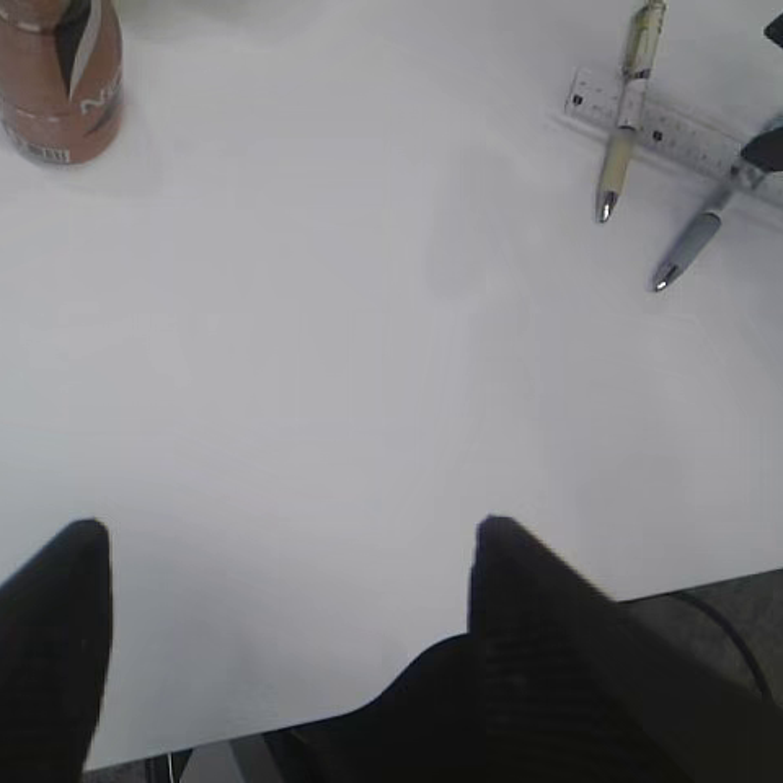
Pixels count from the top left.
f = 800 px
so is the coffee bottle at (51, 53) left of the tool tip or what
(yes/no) yes
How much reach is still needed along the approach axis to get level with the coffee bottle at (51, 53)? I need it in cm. 21.9
